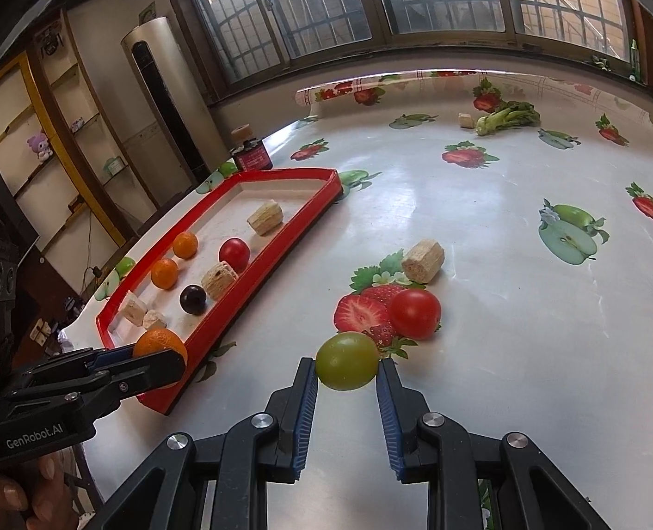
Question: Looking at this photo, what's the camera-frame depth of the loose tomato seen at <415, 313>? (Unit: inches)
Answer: 6.2 inches from the camera.

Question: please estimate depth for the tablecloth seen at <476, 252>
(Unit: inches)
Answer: Somewhere near 8.0 inches.

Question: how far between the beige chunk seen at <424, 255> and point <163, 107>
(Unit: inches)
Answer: Around 79.9 inches.

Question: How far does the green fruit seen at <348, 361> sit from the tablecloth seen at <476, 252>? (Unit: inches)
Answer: approx 6.0 inches

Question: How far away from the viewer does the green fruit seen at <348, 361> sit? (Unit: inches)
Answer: I'd estimate 4.4 inches.

